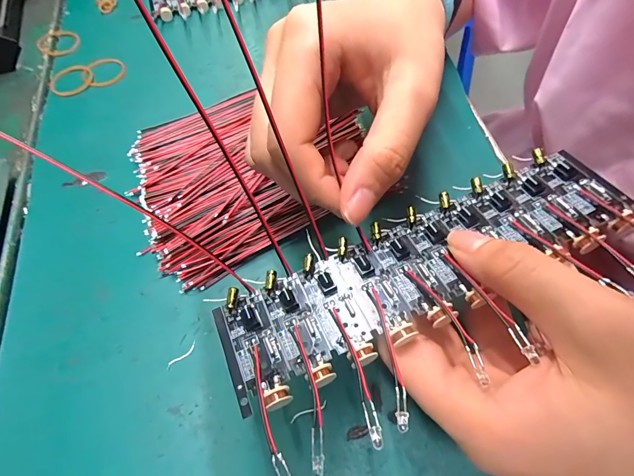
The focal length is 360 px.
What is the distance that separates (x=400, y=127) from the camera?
0.13m

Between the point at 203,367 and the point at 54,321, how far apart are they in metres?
0.09

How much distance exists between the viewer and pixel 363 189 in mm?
135

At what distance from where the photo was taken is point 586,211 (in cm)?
14.3

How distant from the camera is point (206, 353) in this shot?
18.0 centimetres

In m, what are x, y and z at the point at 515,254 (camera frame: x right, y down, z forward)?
(0.062, 0.005, 0.115)

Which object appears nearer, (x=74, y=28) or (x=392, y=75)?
(x=392, y=75)

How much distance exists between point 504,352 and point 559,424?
0.136 feet

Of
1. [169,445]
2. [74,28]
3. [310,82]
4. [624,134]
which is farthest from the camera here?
[74,28]

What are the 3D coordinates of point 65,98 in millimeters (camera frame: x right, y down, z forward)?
(-186, -103, 271)

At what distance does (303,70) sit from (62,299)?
17.6 cm

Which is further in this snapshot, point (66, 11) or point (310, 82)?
point (66, 11)

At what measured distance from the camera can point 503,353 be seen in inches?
5.31

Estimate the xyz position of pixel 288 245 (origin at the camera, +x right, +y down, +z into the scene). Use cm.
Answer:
(-1.6, 0.4, 20.6)

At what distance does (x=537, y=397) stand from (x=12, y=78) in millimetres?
388

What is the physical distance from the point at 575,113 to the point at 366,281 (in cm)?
15.8

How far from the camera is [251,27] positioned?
12.09 inches

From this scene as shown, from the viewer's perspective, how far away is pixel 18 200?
0.747 ft

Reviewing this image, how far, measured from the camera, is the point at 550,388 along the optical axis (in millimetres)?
99

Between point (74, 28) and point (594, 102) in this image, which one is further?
point (74, 28)

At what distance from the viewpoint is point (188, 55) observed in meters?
0.29

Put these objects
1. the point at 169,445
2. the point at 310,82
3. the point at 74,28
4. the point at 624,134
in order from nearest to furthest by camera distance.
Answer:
the point at 310,82
the point at 169,445
the point at 624,134
the point at 74,28

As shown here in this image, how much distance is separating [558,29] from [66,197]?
0.33 meters
